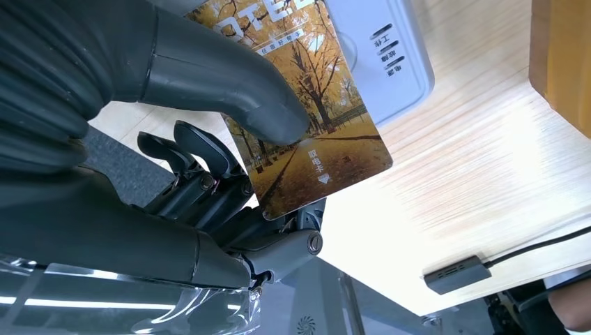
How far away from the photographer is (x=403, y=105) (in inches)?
6.89
